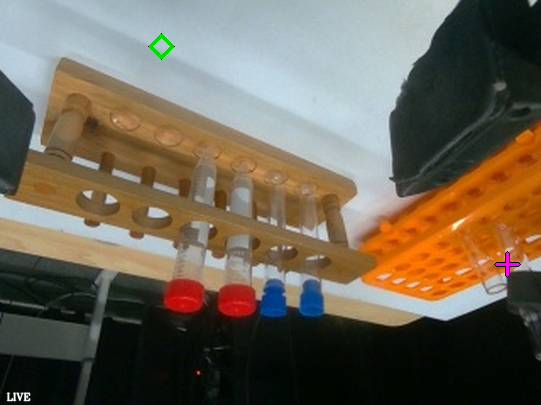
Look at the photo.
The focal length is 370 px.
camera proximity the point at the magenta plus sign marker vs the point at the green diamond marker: point at the green diamond marker
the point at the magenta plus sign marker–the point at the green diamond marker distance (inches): 11.1
